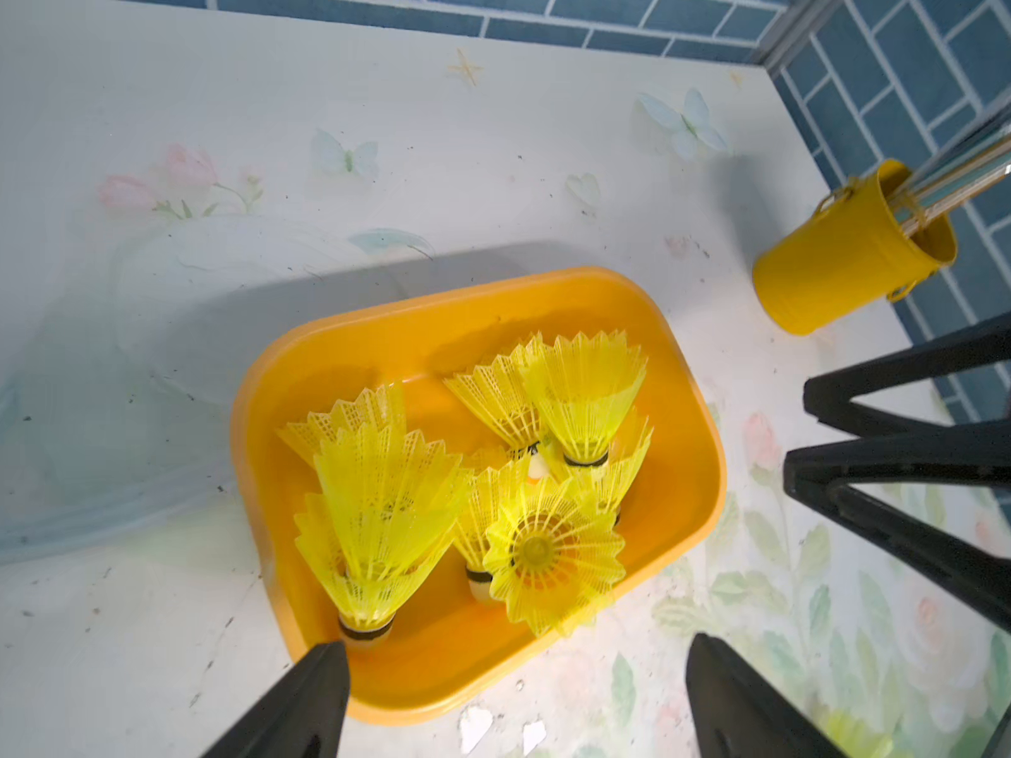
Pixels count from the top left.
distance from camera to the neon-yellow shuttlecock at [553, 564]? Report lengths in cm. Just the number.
22.0
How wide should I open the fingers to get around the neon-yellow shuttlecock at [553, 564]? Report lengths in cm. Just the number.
6.4
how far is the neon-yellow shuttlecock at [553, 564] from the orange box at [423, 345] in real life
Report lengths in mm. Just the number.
132
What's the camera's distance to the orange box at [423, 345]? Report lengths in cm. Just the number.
24.1
